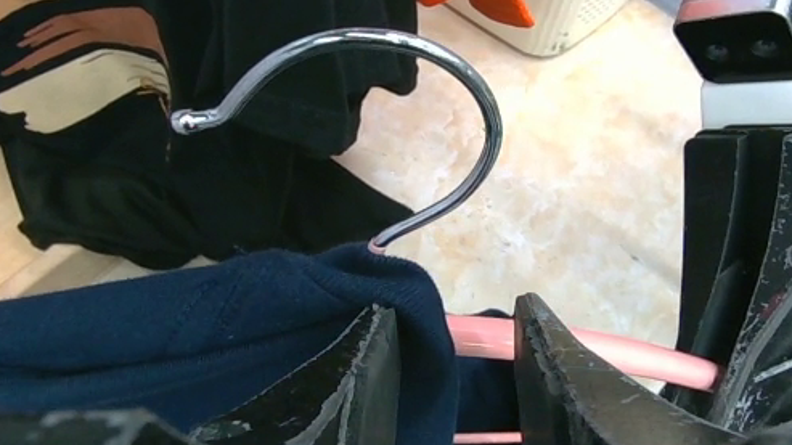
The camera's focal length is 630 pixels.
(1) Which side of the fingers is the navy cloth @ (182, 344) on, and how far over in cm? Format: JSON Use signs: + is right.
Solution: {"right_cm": -6.6}
